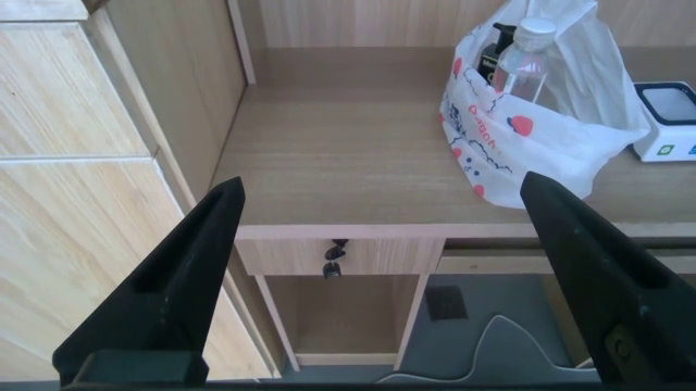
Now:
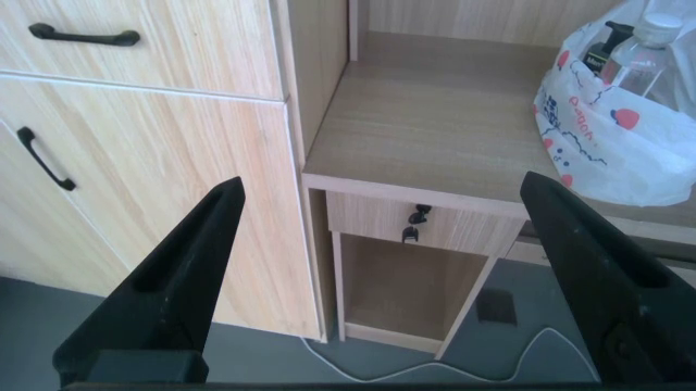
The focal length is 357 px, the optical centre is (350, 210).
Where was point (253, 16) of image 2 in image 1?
[81, 68]
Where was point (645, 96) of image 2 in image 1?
[535, 101]
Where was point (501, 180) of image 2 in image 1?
[416, 201]
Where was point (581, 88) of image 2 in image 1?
[477, 96]
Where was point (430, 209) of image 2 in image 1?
[346, 241]
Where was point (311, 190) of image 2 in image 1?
hidden
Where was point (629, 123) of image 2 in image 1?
[524, 130]
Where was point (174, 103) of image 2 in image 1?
[16, 172]
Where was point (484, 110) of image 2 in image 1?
[392, 123]
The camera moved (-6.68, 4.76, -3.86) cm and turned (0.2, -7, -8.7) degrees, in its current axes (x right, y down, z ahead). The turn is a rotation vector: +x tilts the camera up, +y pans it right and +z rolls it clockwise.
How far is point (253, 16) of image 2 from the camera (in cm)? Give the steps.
In image 1: (81, 68)
Lens distortion: small
With the camera's turn undone = (81, 68) rotated by (-0.2, 7, 8.7) degrees = (166, 47)
Parallax in x = 166 - 253 = -87 px
Pixels from centre = 166 - 350 = -184 px
Depth = (focal length * move right - pixels from centre * move ahead) / parallax = (357 * (-6.68) - (-184) * (-3.86)) / (-87) = (-2384.76 - 710.24) / (-87) = -3095 / (-87) = 35.6 cm
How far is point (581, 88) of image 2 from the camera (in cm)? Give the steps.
In image 1: (477, 96)
Lens distortion: small
With the camera's turn undone = (477, 96) rotated by (-0.2, 7, 8.7) degrees = (545, 116)
Parallax in x = 545 - 581 = -36 px
Pixels from centre = 545 - 350 = 195 px
Depth = (focal length * move right - pixels from centre * move ahead) / parallax = (357 * (-6.68) - 195 * (-3.86)) / (-36) = (-2384.76 - (-752.7)) / (-36) = -1632.06 / (-36) = 45.3 cm
